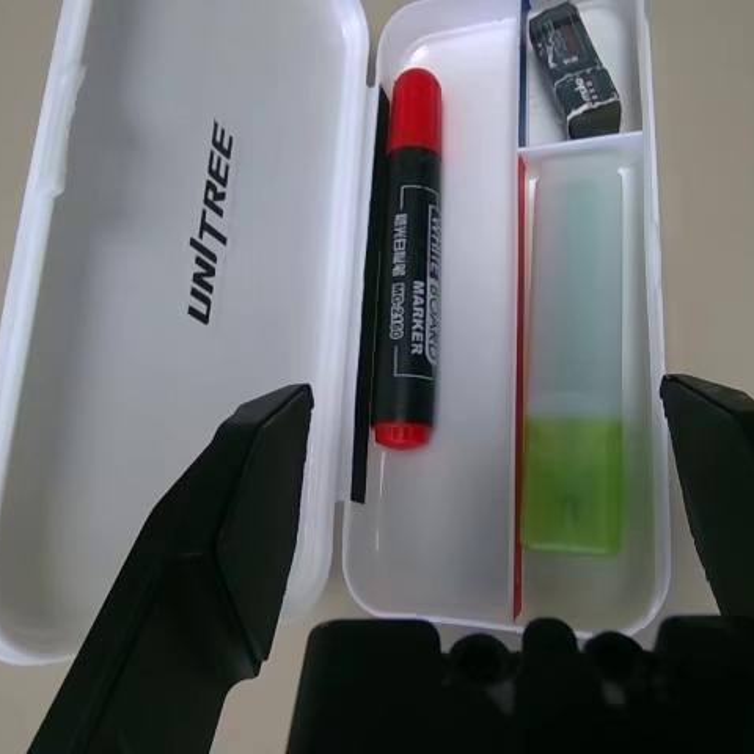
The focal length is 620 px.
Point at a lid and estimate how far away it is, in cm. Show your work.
Pixel: (181, 278)
Edges: (4, 313), (349, 347)
Apparent size = √((349 − 4)² + (347 − 313)²) = 347 px
Physical size ≈ 8.8 cm
Depth = focal length × physical size ÷ apparent size = 620 × 8.8 ÷ 347 = 15.7 cm
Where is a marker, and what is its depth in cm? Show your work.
Pixel: (412, 247)
Edges: (381, 258), (439, 261)
Apparent size = √((439 − 381)² + (261 − 258)²) = 58 px
Physical size ≈ 1.8 cm
Depth = focal length × physical size ÷ apparent size = 620 × 1.8 ÷ 58 = 19.2 cm
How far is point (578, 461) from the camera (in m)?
0.16
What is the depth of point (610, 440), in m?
0.16
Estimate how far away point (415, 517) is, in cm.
17.6
